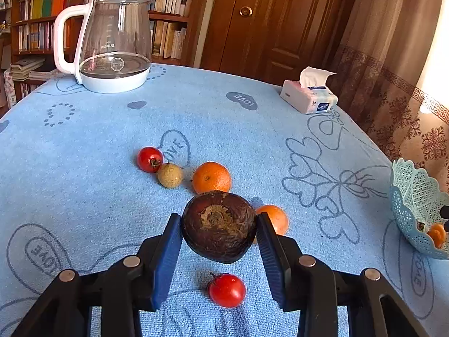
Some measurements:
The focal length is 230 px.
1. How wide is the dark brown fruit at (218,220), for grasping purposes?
3.8 cm
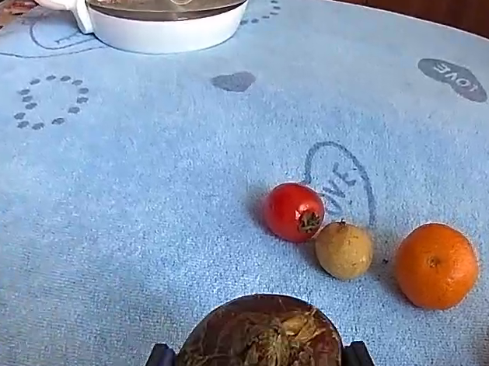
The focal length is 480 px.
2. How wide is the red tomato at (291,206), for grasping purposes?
2.9 cm
